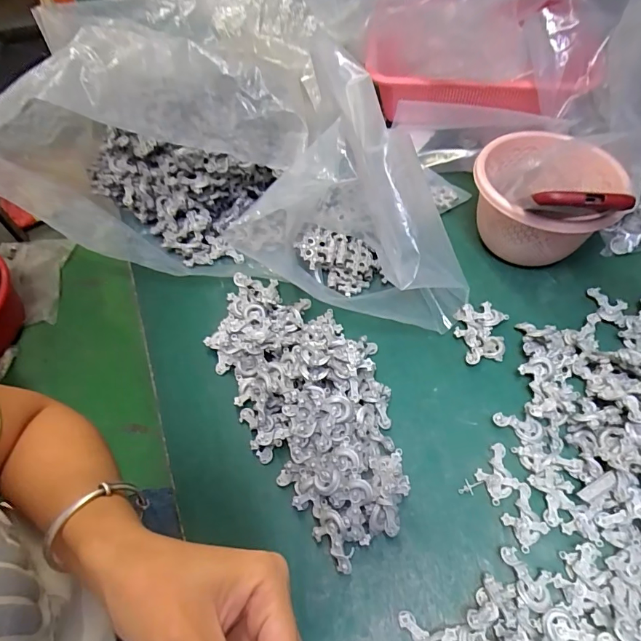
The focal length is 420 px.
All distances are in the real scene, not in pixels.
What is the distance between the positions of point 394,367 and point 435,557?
167 mm

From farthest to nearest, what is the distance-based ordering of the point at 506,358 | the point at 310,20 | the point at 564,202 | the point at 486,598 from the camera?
the point at 310,20, the point at 506,358, the point at 564,202, the point at 486,598

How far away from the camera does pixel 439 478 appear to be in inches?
13.24

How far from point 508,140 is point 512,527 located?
15.48 inches

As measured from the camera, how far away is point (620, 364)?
36.7 centimetres

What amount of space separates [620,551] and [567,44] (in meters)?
0.527

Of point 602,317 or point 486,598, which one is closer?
point 486,598

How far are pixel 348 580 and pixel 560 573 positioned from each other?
0.157 meters

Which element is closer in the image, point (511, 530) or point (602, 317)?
point (511, 530)

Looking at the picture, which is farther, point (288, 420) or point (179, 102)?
point (179, 102)

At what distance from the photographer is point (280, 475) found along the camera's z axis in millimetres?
339

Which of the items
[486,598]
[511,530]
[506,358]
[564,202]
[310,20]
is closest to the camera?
[486,598]

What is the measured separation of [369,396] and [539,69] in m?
0.462

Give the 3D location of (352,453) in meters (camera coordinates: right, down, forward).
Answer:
(0.025, 0.104, 0.313)

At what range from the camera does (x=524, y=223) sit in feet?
1.329

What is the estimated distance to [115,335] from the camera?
4.549 ft

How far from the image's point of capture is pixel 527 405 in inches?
14.42

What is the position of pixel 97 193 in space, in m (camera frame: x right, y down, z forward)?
(-0.268, -0.149, 0.532)

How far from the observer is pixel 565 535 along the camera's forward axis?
0.303m

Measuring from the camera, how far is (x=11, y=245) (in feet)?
5.264

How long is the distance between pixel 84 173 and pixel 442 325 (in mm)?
481

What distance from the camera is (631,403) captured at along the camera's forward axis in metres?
0.332

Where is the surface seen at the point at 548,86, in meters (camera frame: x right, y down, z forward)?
(0.274, -0.276, 0.514)
